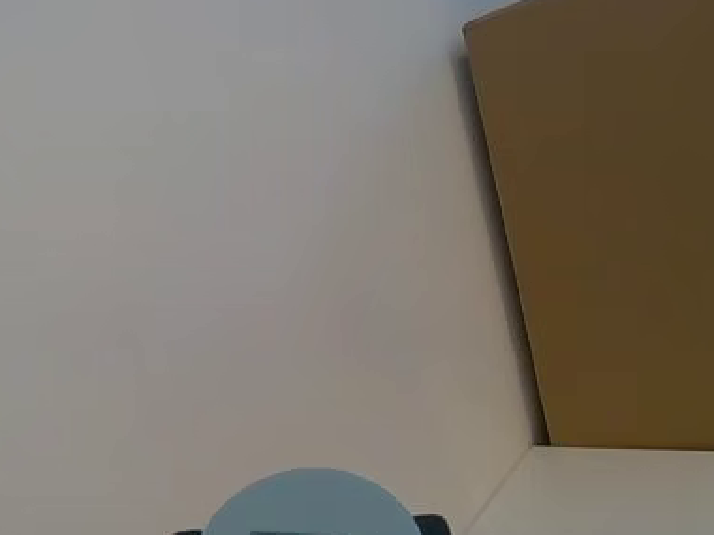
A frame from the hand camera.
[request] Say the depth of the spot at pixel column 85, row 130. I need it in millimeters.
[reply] 457mm.
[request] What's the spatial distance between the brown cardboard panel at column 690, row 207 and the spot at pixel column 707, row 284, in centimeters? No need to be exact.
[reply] 9cm.
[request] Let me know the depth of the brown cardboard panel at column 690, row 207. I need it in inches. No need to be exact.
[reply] 32in.
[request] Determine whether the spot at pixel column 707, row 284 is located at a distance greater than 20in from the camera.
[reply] Yes.
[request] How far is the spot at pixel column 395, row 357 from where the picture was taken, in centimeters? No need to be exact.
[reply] 72cm.
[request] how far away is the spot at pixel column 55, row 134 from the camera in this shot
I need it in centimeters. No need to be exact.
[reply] 44cm.
